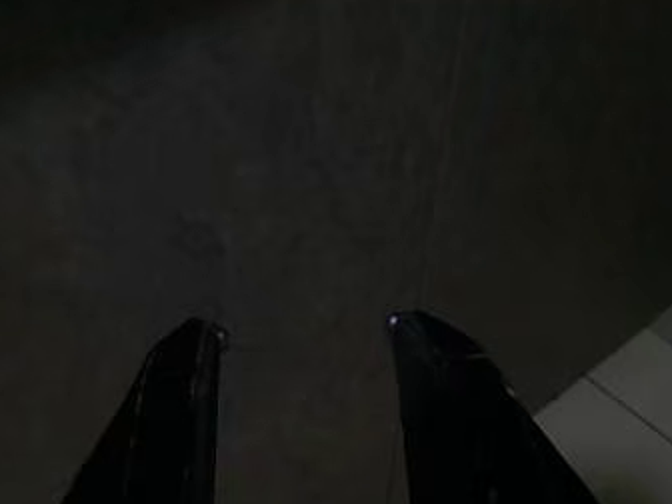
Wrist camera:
(1) Give me the depth of the point at column 505, row 81. Measure in meters.
Solution: 0.479 metres
(2) Give me the depth of the point at column 529, row 149. Measure in meters.
Solution: 0.545 metres
(3) Give me the depth of the point at column 663, row 247. Measure in meters.
Solution: 0.892 metres
(4) Give me the depth of the point at column 625, row 71. Measure in meters.
Solution: 0.575 metres
